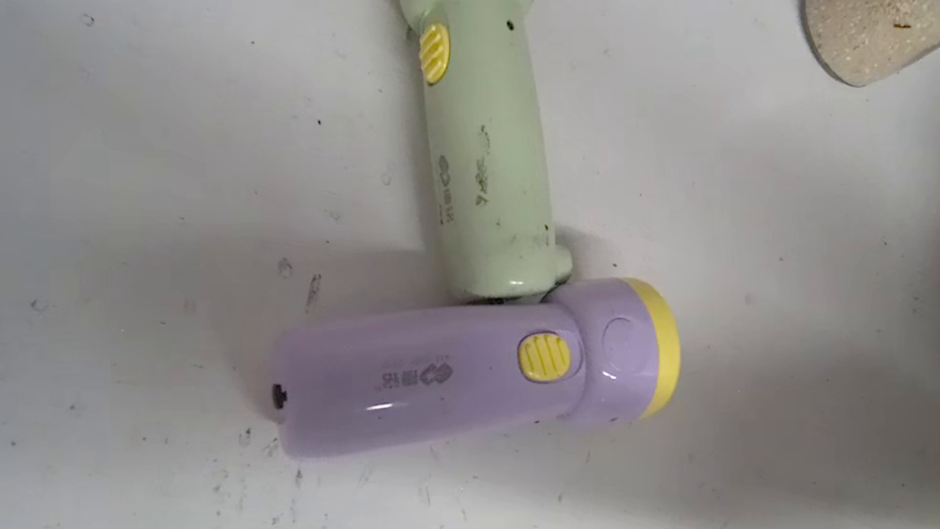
Based on the photo, the length of the lilac flashlight at column 400, row 378 is estimated at 0.120 metres.
Measured from the camera, the lilac flashlight at column 400, row 378 is 0.164 metres away.
